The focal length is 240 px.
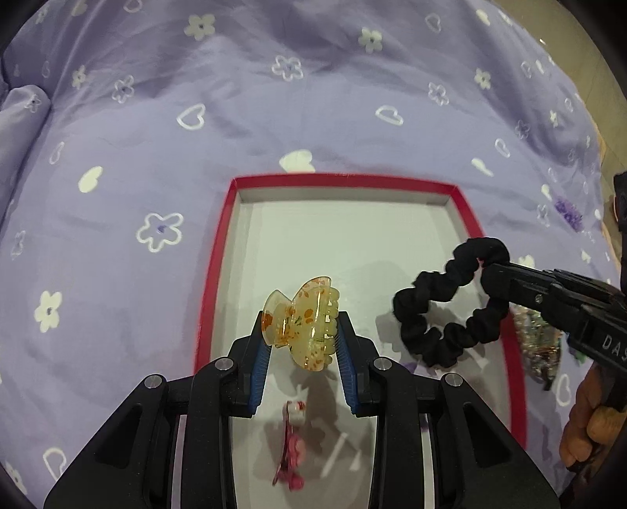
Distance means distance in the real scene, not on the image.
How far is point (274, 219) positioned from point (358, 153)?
0.117 meters

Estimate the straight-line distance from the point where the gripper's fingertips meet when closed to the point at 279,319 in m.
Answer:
0.033

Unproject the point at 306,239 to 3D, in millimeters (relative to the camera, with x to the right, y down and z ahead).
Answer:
(3, -15, 187)

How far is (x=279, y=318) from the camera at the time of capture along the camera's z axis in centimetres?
10.1

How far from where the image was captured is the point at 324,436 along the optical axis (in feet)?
0.380

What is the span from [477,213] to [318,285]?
8.46 inches

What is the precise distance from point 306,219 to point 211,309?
104 mm

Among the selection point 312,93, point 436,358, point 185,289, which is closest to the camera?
point 436,358

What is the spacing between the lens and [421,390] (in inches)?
2.61

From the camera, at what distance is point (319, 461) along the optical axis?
106 millimetres

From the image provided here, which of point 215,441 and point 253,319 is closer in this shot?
point 215,441

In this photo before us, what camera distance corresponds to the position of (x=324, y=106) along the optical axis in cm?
24.6

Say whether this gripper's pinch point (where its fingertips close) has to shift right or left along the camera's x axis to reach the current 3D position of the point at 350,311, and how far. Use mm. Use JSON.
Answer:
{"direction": "right", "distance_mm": 33}

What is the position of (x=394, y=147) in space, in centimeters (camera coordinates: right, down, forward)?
(10.3, -12.3, 23.4)

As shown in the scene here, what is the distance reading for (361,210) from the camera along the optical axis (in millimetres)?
202

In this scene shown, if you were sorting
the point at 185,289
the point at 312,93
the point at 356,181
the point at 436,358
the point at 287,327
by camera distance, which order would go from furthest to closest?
1. the point at 312,93
2. the point at 356,181
3. the point at 185,289
4. the point at 436,358
5. the point at 287,327

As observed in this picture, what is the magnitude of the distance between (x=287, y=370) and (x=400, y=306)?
78mm

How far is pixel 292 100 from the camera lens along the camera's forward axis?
243 mm

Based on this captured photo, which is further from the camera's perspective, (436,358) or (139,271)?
(139,271)

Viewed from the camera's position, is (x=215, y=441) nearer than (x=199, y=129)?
Yes

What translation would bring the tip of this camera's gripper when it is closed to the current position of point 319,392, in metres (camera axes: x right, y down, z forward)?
(0.011, 0.047, 0.000)

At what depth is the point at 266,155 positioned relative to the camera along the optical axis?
223mm

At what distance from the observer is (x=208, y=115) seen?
0.226m

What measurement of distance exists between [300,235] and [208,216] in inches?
3.02

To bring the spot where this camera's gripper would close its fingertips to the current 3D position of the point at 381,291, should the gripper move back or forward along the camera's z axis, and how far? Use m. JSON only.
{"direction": "forward", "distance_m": 0.036}

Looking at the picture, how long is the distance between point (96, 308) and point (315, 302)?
169 mm

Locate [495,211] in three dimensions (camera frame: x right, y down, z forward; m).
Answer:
(0.224, -0.054, 0.210)
